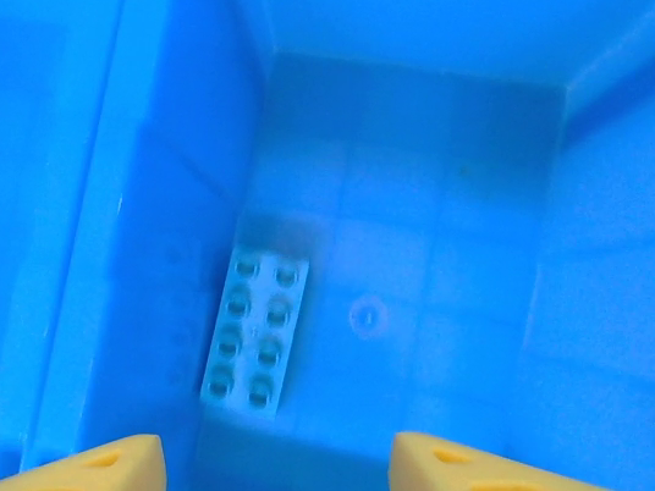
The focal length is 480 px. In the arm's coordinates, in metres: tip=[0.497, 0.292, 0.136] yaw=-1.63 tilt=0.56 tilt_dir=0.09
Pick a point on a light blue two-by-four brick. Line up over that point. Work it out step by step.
Light blue two-by-four brick: at (257, 335)
Where the gripper would land: (299, 384)
Offset right in the picture ≈ -0.015 m
Offset up in the picture ≈ 0.021 m
Picture right, in the arm's axes = (cos(yaw), sin(yaw)) = (cos(-1.63), sin(-1.63)) = (-0.059, -0.998)
Picture up, in the arm's axes = (-sin(yaw), cos(yaw)) = (0.998, -0.059)
Move = offset right * picture right + offset up * picture up = -0.015 * (-0.059, -0.998) + 0.021 * (0.998, -0.059) = (0.022, 0.014) m
Goal = tip + move = (0.497, 0.292) + (0.022, 0.014) = (0.519, 0.306) m
Distance to move = sqrt(0.022^2 + 0.014^2) = 0.026 m
Lined up to begin with (within 0.02 m)? 0.026 >= 0.02, so no
